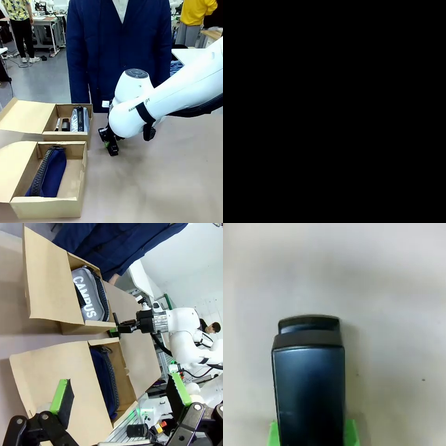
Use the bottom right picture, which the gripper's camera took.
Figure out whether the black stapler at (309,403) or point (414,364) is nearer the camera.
The black stapler at (309,403)
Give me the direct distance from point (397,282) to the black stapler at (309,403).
3.4 in
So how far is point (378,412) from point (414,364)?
1.4 in
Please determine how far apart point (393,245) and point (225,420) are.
5.8 in
